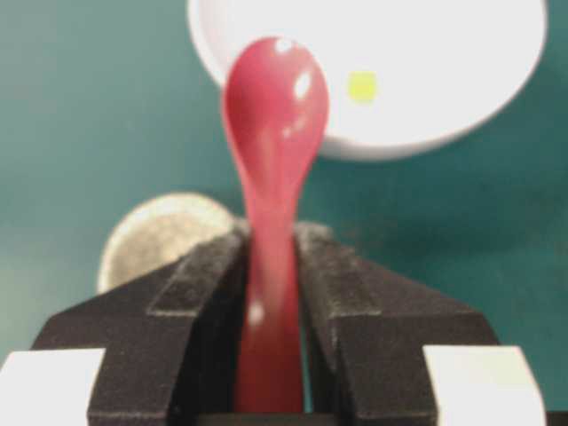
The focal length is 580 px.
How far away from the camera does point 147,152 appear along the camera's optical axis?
0.298 meters

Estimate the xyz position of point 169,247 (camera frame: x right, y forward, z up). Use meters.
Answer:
(-0.048, 0.251, -0.011)

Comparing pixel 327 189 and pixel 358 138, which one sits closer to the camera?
pixel 358 138

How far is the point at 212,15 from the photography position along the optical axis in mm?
269

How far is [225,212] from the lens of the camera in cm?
25.3

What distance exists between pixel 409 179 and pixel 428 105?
3.8 cm

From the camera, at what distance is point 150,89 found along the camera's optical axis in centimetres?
31.7

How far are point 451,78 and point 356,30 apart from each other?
0.205 ft

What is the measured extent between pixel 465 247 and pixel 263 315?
0.153 metres

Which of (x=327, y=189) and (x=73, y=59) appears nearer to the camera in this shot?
(x=327, y=189)

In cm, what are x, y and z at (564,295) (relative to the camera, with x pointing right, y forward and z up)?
(12.9, 26.1, -3.4)

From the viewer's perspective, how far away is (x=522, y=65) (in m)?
0.239

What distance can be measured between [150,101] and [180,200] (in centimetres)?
8.5

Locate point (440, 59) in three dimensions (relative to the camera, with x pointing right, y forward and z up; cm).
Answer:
(8.3, 30.0, 8.4)

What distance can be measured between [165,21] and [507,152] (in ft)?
0.679

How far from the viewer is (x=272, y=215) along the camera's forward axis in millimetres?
165

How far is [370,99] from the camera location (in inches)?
11.37

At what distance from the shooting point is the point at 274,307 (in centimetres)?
15.4

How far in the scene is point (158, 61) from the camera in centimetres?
32.6

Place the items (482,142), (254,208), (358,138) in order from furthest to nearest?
1. (482,142)
2. (358,138)
3. (254,208)

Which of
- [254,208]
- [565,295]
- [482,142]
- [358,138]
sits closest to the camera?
[254,208]

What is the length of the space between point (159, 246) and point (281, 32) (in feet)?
0.449

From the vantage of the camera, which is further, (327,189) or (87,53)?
(87,53)
